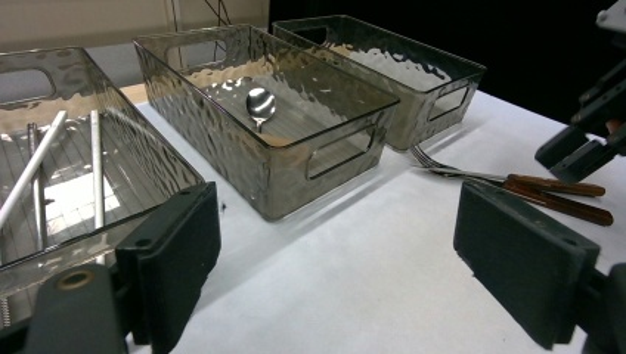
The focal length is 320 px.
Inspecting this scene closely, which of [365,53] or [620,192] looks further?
[365,53]

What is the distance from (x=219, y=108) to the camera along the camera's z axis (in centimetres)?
25.3

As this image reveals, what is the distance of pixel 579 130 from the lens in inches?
10.93

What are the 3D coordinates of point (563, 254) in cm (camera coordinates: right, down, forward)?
(4.9, 1.5, 6.2)

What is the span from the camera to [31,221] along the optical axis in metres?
0.239

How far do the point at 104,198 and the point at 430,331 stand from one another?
10.54 inches

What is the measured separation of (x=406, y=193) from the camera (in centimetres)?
31.6

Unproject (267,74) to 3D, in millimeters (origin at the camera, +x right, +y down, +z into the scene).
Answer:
(-63, -144, 447)

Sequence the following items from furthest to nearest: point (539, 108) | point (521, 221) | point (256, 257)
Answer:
point (539, 108), point (256, 257), point (521, 221)

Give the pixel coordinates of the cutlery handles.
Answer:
(554,185)

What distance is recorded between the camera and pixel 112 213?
0.254m

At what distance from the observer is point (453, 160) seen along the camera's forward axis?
37.2 centimetres

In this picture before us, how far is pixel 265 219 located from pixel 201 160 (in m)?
0.102

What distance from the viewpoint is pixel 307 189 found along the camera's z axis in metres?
0.273

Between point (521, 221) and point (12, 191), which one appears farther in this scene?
point (12, 191)

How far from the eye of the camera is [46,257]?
139 millimetres

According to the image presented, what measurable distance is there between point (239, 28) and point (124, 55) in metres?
1.333

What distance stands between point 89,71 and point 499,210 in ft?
1.262
